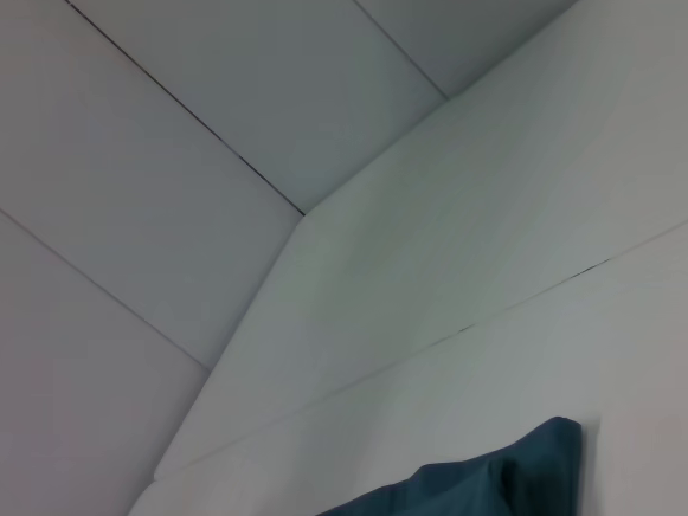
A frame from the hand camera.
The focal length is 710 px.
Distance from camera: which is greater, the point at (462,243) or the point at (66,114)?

The point at (66,114)

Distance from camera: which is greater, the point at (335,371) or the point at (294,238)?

The point at (294,238)

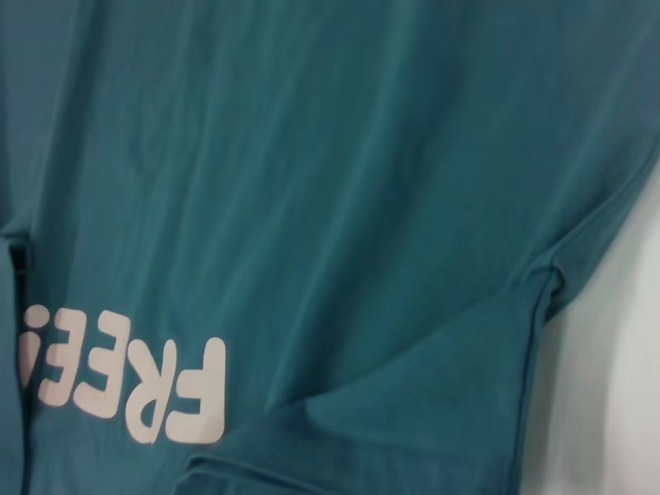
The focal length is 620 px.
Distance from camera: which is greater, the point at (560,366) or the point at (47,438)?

The point at (47,438)

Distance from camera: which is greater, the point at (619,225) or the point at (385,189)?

The point at (385,189)

